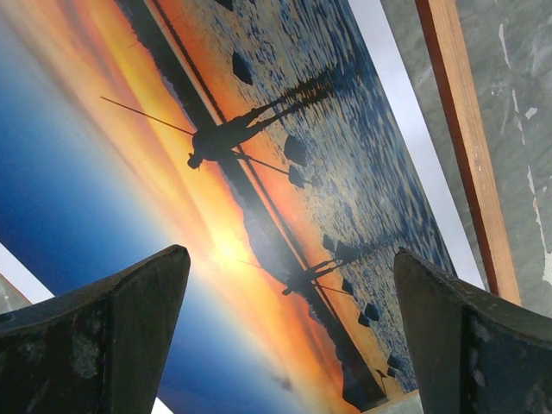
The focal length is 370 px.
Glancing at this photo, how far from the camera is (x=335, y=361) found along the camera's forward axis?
1.021 feet

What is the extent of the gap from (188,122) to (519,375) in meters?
0.212

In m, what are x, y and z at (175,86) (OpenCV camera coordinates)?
(-0.058, -0.071, 0.223)

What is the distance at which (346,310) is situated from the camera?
29.0 centimetres

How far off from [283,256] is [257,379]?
121 millimetres

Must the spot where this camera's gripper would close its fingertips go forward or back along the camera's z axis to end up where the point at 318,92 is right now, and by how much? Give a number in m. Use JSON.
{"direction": "forward", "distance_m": 0.076}

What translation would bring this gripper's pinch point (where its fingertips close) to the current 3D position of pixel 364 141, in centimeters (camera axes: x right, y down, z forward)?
(5.2, -6.1, 8.9)

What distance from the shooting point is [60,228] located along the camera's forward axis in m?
0.257

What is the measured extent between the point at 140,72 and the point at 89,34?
31 mm

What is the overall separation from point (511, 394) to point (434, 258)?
8.90 inches

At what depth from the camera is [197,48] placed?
0.216 meters

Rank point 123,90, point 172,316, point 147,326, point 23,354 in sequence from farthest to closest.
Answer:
point 123,90, point 172,316, point 147,326, point 23,354

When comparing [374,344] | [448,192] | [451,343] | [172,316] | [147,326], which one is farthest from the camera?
[374,344]

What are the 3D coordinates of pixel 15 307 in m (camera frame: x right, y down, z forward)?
(-0.190, 0.074, 0.284)

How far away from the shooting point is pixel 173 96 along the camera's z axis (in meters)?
0.226

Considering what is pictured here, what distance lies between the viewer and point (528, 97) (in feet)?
0.765

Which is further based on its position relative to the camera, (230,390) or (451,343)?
(230,390)

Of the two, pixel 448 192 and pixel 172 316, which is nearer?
pixel 172 316

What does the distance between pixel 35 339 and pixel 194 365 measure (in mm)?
262

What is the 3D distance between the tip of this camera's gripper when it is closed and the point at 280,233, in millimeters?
114

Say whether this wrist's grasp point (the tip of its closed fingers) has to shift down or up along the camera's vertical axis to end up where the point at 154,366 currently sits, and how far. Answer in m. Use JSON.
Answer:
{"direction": "down", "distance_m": 0.032}

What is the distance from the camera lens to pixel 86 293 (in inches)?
3.81

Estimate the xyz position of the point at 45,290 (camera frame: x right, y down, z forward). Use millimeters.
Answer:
(-163, 59, 275)

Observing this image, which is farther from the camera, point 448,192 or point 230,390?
point 230,390

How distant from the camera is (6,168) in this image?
240mm

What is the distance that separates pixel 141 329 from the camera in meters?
0.109

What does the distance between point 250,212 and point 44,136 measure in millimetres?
132
